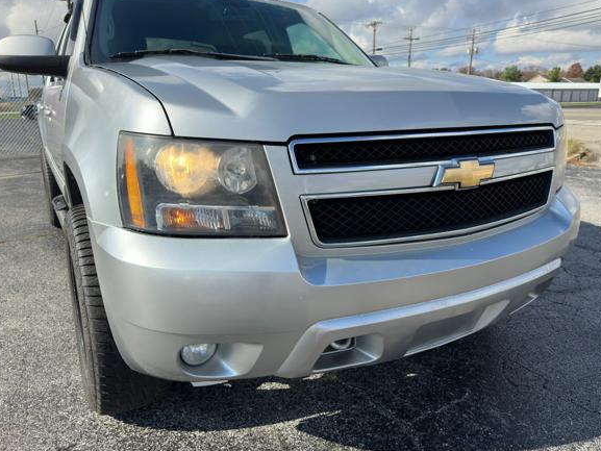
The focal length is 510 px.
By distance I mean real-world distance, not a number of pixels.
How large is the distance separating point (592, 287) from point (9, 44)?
12.6ft

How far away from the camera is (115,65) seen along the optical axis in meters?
2.17

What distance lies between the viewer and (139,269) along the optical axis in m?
1.39

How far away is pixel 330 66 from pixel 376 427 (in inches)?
63.3

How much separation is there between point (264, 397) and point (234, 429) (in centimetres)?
24

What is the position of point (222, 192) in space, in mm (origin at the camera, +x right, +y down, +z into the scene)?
(-227, -97, 1486)

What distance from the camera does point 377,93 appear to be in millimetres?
1644

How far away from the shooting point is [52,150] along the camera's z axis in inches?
123

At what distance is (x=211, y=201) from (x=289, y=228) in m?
0.24

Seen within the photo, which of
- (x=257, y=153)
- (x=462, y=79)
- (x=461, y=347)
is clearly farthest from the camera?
(x=461, y=347)

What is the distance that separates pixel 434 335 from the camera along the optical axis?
1.81 metres

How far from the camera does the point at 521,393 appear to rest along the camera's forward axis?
7.46 ft

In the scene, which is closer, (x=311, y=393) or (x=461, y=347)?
(x=311, y=393)

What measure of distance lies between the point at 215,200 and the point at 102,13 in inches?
69.2

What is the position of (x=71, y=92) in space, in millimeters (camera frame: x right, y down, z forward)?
(-1043, -607, 2326)

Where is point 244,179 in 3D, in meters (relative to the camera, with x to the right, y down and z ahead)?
(-0.16, -0.13, 1.48)

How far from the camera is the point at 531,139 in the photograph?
6.58ft

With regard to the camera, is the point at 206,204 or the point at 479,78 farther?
the point at 479,78

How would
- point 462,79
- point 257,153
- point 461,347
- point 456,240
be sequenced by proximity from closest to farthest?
point 257,153
point 456,240
point 462,79
point 461,347

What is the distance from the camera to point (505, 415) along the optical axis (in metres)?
2.13

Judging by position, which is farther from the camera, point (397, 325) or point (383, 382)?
point (383, 382)

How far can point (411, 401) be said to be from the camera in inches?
87.0

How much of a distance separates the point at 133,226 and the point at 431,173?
3.05 ft
